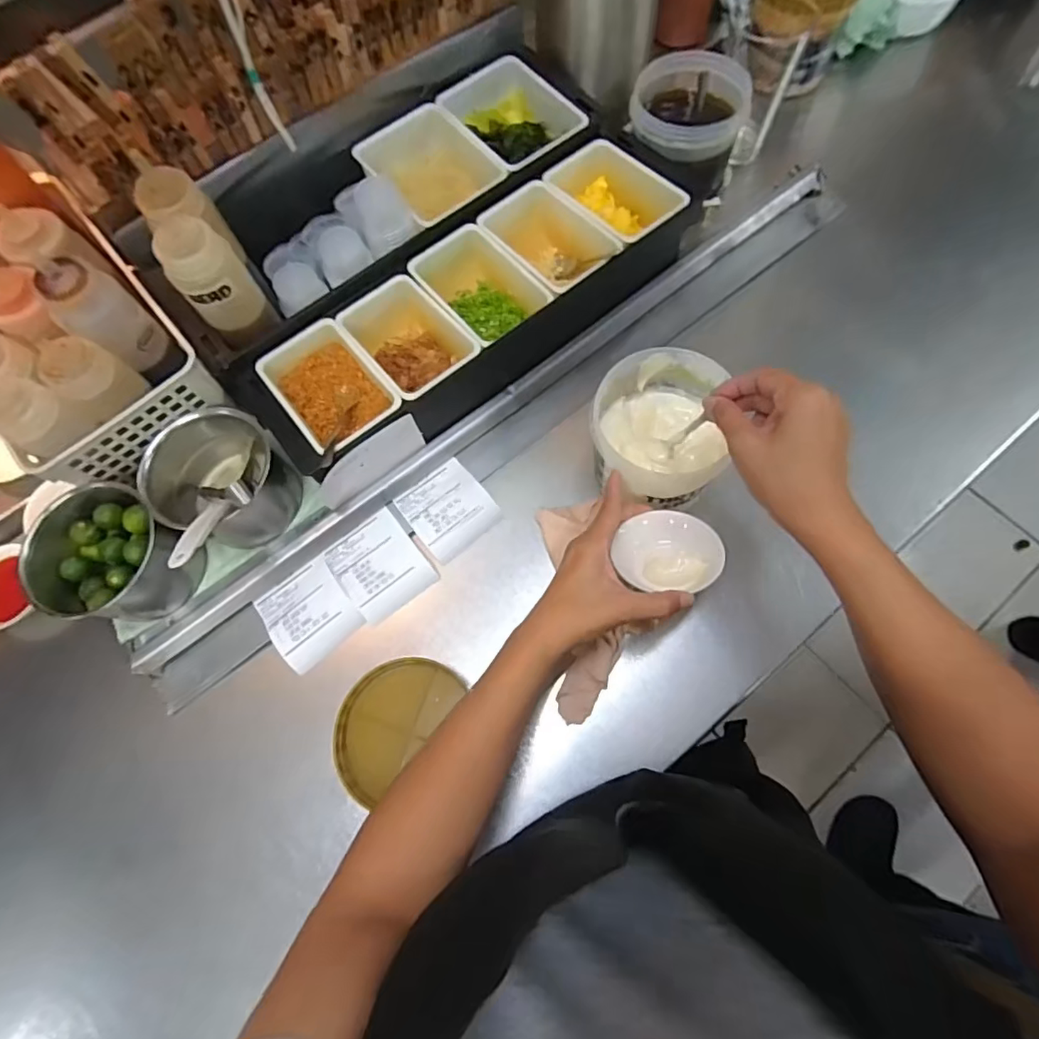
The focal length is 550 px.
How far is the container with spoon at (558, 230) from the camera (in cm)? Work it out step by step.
Opposite edges: (508, 196), (593, 271)
Actual span across the view ≈ 12.2 cm
Span in pixels = √((593 − 508)² + (271 − 196)²) = 113 px
Depth = focal length × actual span ÷ span in pixels = 550 × 12.2 ÷ 113 = 59.4 cm
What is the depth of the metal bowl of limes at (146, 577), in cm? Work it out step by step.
Opposite edges: (19, 557), (207, 557)
Actual span across the view ≈ 17.4 cm
Span in pixels = 207 − 19 = 188 px
Depth = focal length × actual span ÷ span in pixels = 550 × 17.4 ÷ 188 = 50.9 cm
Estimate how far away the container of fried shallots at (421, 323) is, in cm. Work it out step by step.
Opposite edges: (370, 292), (445, 378)
Actual span across the view ≈ 11.5 cm
Span in pixels = √((445 − 370)² + (378 − 292)²) = 114 px
Depth = focal length × actual span ÷ span in pixels = 550 × 11.5 ÷ 114 = 55.5 cm
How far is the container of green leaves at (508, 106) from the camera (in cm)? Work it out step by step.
Opposite edges: (435, 98), (589, 121)
Actual span across the view ≈ 17.4 cm
Span in pixels = √((589 − 435)² + (121 − 98)²) = 156 px
Depth = focal length × actual span ÷ span in pixels = 550 × 17.4 ÷ 156 = 61.3 cm
